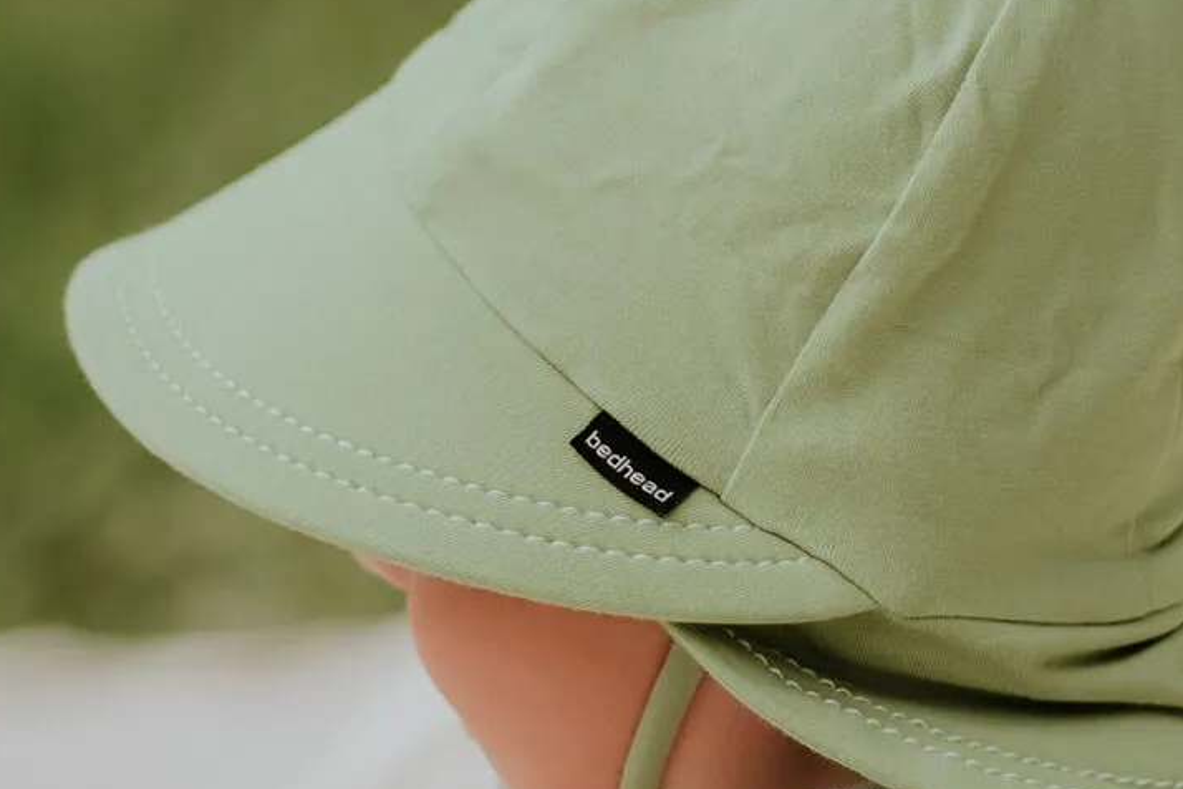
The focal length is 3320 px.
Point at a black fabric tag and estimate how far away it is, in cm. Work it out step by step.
Position in the image: (632, 463)
Edges: (584, 430), (680, 499)
Span in the image = √((680 - 584)² + (499 - 430)²) = 118 px
True span ≈ 2.3 cm
Distance = focal length · true span / span in the image = 3320 · 2.3 / 118 = 64.7 cm
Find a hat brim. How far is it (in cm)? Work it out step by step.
Position in the image: (395, 405)
Edges: (110, 247), (854, 612)
Span in the image = √((854 - 110)² + (612 - 247)²) = 829 px
True span ≈ 16.2 cm
Distance = focal length · true span / span in the image = 3320 · 16.2 / 829 = 64.9 cm
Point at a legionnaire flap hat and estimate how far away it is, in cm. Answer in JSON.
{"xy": [809, 337], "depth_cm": 62.6}
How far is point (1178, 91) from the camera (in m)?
0.65
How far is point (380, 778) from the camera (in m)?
0.89
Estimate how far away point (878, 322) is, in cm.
62.4
